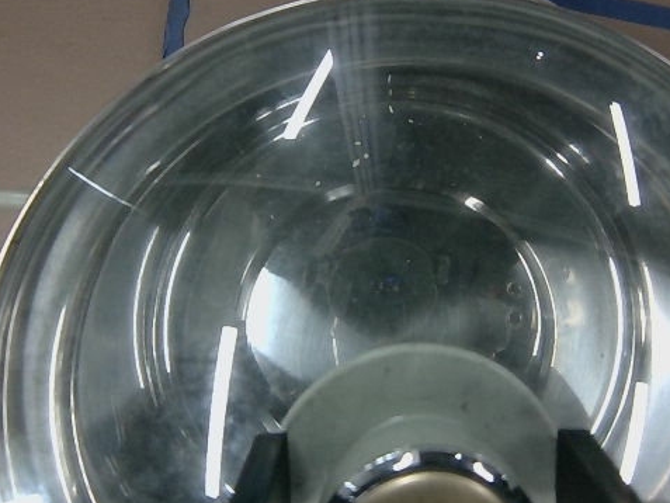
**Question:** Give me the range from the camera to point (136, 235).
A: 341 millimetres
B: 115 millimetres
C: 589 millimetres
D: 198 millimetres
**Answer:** D

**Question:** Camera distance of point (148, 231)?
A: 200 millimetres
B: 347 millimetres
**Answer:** A

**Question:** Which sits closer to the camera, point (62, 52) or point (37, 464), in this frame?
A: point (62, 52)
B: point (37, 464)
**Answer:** B

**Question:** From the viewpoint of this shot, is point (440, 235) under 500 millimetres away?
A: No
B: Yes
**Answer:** B

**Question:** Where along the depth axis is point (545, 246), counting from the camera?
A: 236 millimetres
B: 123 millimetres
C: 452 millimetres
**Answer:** A

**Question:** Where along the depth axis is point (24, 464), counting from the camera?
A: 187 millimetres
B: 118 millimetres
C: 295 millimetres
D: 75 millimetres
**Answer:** A

